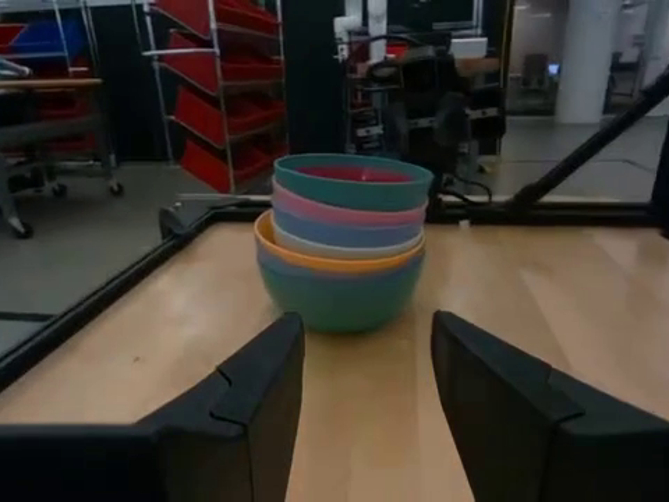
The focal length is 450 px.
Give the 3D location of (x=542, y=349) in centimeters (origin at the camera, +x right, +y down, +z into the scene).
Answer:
(18.5, 8.8, 40.0)

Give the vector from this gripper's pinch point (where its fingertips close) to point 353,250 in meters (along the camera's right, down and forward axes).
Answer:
(0.006, -0.021, 0.273)

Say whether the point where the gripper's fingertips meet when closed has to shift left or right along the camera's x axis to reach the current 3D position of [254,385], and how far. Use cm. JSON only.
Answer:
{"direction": "left", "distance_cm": 2.2}

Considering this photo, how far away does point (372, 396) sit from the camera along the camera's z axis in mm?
351

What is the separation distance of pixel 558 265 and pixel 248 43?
3.179 metres

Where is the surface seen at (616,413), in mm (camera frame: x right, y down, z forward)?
(39, 22, 62)

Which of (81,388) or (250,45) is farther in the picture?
(250,45)

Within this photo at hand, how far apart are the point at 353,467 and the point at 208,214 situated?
59.3 cm

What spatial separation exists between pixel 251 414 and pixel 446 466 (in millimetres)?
266

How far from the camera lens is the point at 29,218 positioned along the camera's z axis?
339.1cm

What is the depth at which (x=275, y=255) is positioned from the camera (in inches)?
15.55

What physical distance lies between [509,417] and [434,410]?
0.282 metres

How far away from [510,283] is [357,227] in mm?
243

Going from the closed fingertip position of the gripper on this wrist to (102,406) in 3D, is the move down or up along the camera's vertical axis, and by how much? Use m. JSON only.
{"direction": "down", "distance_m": 0.102}

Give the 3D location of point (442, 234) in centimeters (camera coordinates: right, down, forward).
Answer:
(16.4, -2.4, 68.6)

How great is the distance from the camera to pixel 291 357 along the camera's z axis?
0.086 m

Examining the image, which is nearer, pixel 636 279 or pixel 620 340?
pixel 620 340

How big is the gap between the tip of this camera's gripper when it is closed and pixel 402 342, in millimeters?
321

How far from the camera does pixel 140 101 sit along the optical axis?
401.7cm

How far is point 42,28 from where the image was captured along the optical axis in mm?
3657

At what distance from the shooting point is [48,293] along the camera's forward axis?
2197 mm

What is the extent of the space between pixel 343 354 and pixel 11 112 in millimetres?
4079

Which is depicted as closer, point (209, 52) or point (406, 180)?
point (406, 180)

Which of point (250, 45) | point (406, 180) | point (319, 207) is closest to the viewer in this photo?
point (319, 207)

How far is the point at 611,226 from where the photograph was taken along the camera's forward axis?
0.697 meters

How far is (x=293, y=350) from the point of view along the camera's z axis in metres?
0.087

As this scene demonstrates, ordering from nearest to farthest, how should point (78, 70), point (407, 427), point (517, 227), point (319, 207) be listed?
point (407, 427) < point (319, 207) < point (517, 227) < point (78, 70)
